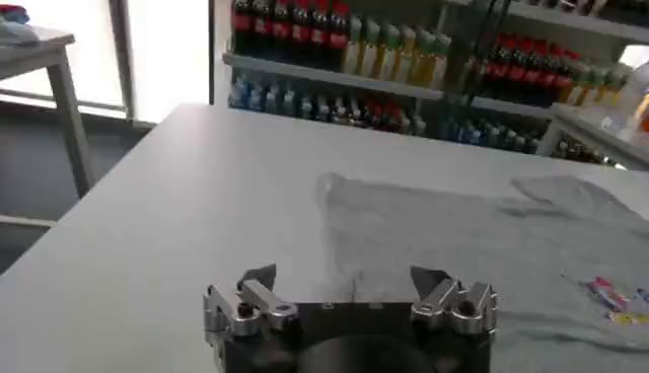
Camera-to-spot at pixel (301, 162) range?
The depth is 50.5 cm.
Compute the depth of the spot at pixel (25, 196) in camera coordinates.
145.7 cm from the camera.
Are the camera and the spot at pixel (538, 173) separated by more than 50 cm? True or false?
true
Say which is nearer to the lens: the spot at pixel (498, 121) or the spot at pixel (456, 188).
The spot at pixel (456, 188) is in front.
Which one is deeper in the image, the spot at pixel (143, 298) or the spot at pixel (463, 202)?
Probably the spot at pixel (463, 202).
I'd like to know the distance between the spot at pixel (463, 202) and the spot at pixel (456, 188).
That's roughly 4.1 cm.
